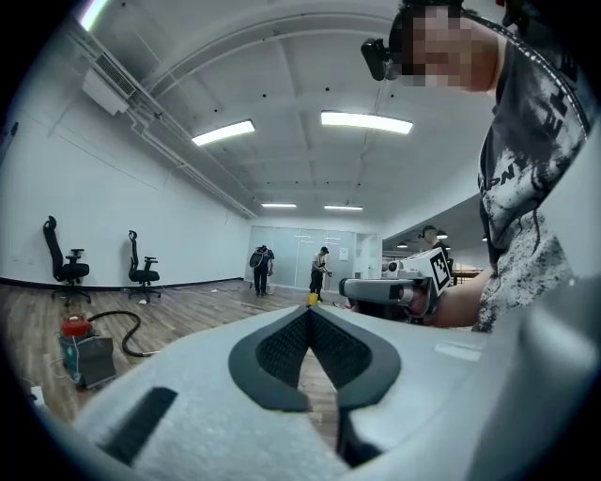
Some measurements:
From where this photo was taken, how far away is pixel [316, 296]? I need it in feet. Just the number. 10.9
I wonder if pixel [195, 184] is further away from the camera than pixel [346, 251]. No
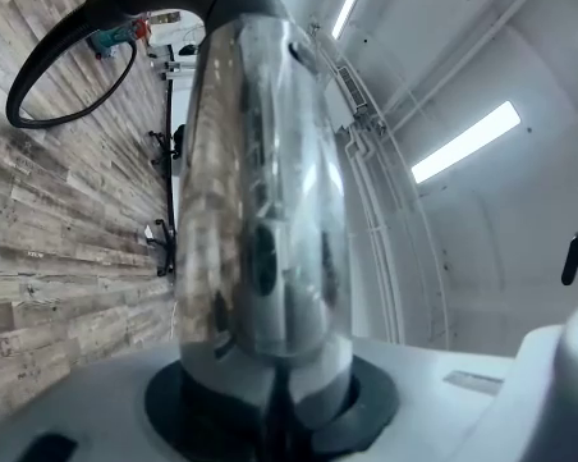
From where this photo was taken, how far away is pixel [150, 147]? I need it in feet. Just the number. 6.0
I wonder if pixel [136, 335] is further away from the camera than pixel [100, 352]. Yes
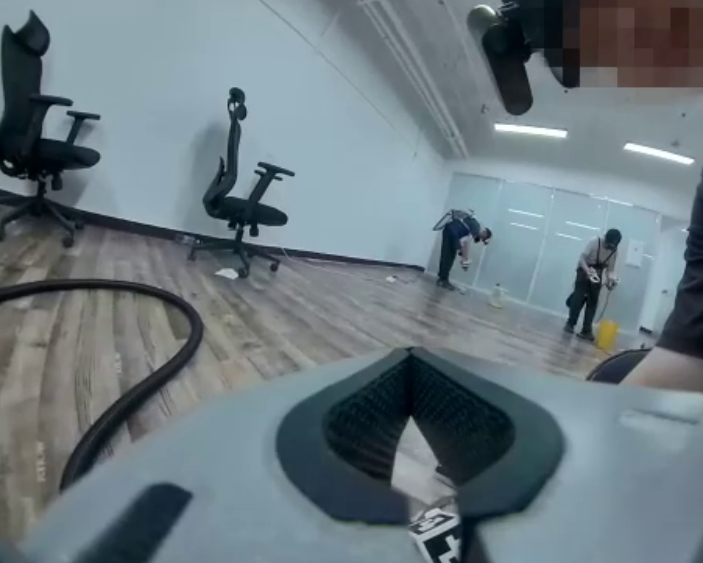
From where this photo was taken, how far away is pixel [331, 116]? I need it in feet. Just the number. 7.4
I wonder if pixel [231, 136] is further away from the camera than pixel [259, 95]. No
